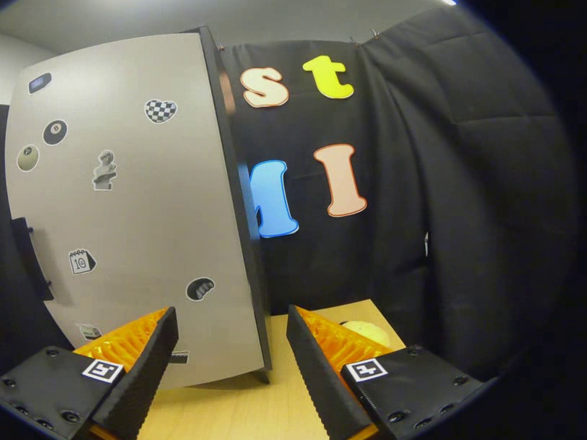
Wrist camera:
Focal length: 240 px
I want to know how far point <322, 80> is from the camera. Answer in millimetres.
about 288mm
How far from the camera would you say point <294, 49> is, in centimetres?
about 27.7cm
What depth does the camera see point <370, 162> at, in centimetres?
about 30.3cm
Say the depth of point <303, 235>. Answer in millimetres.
about 303mm
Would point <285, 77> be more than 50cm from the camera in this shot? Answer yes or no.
no
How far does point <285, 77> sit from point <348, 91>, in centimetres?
about 9.5cm
